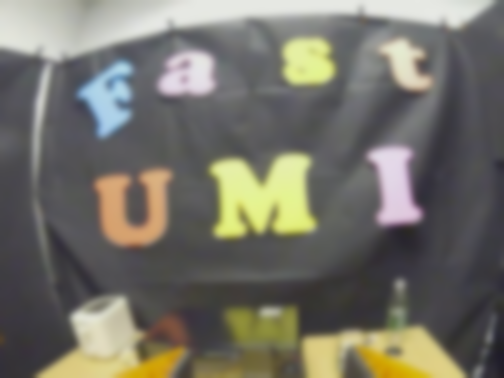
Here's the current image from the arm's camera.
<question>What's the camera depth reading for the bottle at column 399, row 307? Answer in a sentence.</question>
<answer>Along the camera's viewing axis, the bottle at column 399, row 307 is 28.7 in out.</answer>
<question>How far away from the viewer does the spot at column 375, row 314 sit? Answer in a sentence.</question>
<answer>The spot at column 375, row 314 appears at a camera distance of 36.8 in.</answer>
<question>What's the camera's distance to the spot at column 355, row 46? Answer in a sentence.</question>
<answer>From the lens, the spot at column 355, row 46 is about 44.1 in away.</answer>
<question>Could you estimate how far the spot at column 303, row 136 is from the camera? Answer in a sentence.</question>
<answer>The z-distance from the camera to the spot at column 303, row 136 is 43.1 in.</answer>
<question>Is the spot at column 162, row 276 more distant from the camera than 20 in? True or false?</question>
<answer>true</answer>
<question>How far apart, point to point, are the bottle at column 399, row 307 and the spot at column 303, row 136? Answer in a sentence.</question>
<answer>The direct distance between the bottle at column 399, row 307 and the spot at column 303, row 136 works out to 29.1 in.</answer>
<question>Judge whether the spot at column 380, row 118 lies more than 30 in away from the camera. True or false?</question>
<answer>true</answer>
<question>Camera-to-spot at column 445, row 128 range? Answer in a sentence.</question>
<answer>Judging by eye, the spot at column 445, row 128 is 39.2 in from the camera.</answer>
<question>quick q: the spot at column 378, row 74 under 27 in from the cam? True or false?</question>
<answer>false</answer>
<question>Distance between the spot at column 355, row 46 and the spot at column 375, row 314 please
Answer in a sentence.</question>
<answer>The segment joining the spot at column 355, row 46 and the spot at column 375, row 314 has a length of 48.7 in.</answer>
